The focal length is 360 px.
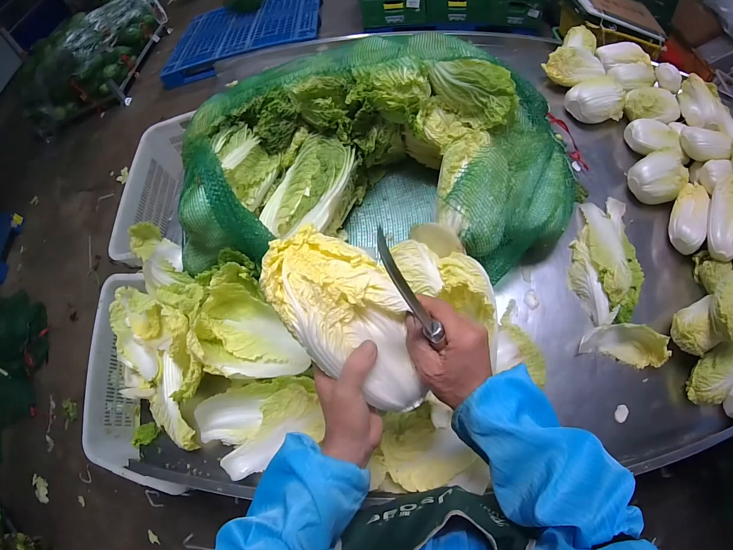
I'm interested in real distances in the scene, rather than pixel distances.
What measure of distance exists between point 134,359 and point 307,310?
0.459 metres

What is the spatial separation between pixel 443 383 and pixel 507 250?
31.5cm

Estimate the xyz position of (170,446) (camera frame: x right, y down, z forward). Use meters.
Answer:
(-0.359, 0.318, 0.543)

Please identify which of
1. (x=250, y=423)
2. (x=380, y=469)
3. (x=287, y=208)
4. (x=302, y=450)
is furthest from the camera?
(x=287, y=208)

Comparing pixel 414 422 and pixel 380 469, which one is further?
pixel 414 422

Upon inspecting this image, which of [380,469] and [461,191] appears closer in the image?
[380,469]

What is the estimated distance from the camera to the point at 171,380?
1.771 ft

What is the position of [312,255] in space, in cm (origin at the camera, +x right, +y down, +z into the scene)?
(-4.9, -1.8, 33.0)

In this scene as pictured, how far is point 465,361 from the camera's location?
30.0 centimetres

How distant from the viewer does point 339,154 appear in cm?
60.8

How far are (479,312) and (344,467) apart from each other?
28.6 cm

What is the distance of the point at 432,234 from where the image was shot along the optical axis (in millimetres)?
570

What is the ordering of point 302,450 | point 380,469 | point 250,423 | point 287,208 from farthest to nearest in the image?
1. point 287,208
2. point 250,423
3. point 380,469
4. point 302,450

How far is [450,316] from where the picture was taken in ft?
1.030

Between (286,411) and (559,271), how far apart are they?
1.737 ft

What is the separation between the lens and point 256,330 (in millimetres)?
583

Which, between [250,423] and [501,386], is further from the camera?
[250,423]

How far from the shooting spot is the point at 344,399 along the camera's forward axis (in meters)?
0.311

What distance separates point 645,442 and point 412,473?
1.483ft

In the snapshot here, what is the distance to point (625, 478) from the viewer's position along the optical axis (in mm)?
234

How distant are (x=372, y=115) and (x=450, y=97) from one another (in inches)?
5.64

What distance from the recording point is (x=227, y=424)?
1.662 feet

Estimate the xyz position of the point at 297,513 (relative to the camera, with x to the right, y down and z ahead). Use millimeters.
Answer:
(-62, 226, 285)
